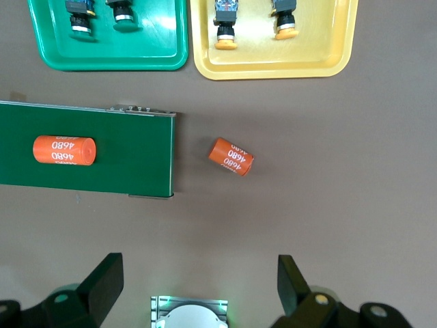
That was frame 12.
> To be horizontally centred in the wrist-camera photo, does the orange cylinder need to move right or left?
Right.
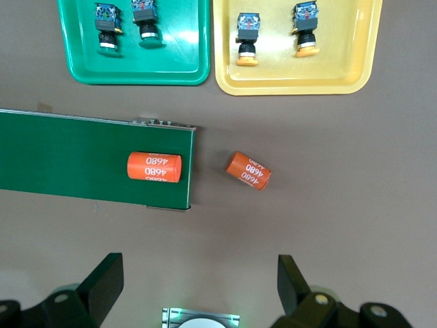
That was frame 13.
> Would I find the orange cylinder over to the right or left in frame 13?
Left.
